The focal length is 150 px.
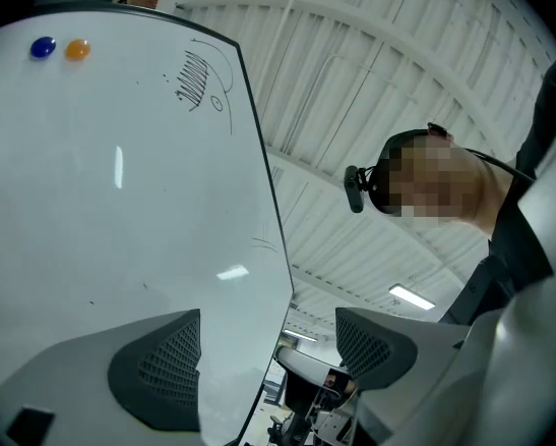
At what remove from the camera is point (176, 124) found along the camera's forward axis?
0.627ft

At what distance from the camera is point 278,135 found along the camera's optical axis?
4.890 feet

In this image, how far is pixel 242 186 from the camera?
37.8cm

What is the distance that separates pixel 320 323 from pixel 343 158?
171.68 inches

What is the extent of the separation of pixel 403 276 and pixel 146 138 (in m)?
3.074

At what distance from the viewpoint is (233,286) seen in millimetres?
345

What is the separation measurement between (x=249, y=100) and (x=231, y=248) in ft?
1.369

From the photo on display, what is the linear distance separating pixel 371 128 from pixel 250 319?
1686mm

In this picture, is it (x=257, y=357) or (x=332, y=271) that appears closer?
(x=257, y=357)

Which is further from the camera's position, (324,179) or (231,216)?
(324,179)

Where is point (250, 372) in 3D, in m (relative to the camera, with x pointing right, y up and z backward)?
(-0.101, -0.570, -0.431)

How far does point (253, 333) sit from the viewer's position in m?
0.451

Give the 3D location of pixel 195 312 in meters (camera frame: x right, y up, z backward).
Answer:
(-0.048, -0.052, -0.074)

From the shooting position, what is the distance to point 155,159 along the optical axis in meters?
0.168

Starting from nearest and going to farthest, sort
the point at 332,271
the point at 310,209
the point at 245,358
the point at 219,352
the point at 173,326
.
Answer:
the point at 173,326 → the point at 219,352 → the point at 245,358 → the point at 310,209 → the point at 332,271

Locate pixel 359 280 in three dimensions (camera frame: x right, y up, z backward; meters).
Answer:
(1.445, -0.996, -2.430)

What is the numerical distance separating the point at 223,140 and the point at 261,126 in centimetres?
143.2

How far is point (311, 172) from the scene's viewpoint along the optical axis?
150.5 centimetres

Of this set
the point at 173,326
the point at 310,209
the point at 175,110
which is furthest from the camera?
the point at 310,209

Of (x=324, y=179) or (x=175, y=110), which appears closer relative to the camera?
(x=175, y=110)

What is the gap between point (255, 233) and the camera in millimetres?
448

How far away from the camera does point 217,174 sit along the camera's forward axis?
28.9cm

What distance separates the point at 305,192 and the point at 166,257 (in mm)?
1739
